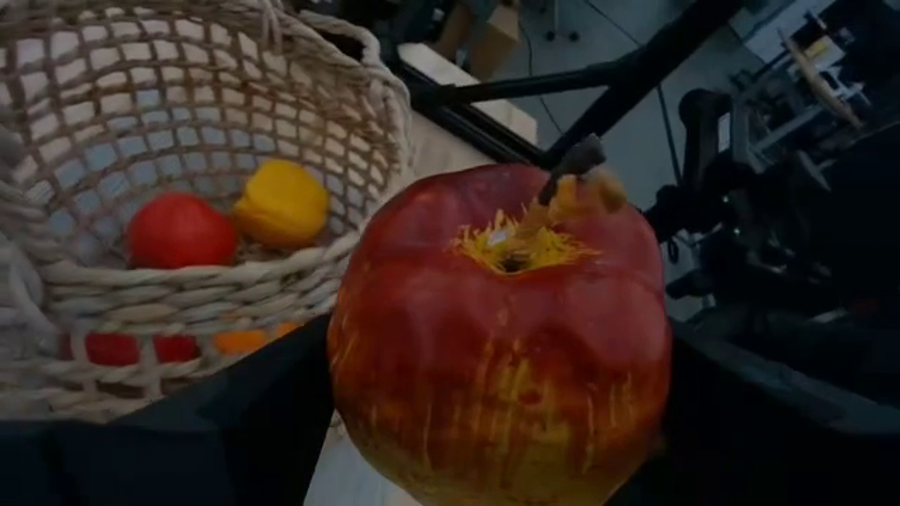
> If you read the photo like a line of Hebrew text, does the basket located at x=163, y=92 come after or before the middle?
after
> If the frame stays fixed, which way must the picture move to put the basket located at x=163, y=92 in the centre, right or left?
right
